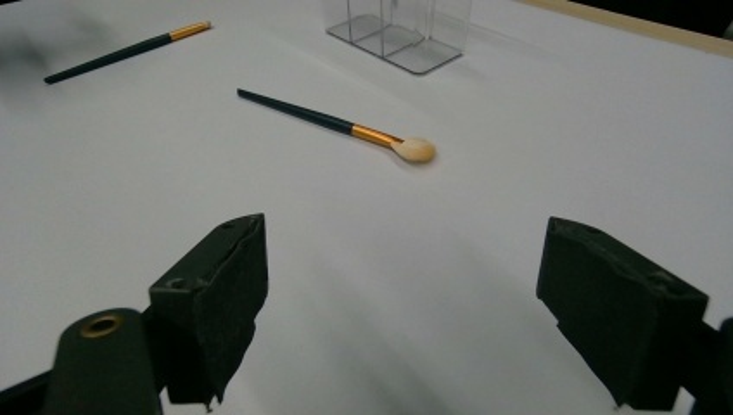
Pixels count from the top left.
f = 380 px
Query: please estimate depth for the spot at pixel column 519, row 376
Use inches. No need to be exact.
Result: 6in
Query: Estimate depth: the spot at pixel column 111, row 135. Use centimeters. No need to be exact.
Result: 27cm
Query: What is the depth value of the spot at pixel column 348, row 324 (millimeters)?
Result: 162mm
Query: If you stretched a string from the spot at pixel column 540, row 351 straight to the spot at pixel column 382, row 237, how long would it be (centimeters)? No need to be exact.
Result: 9cm
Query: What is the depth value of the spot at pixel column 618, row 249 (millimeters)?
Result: 80mm
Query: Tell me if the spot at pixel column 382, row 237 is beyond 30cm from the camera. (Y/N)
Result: N
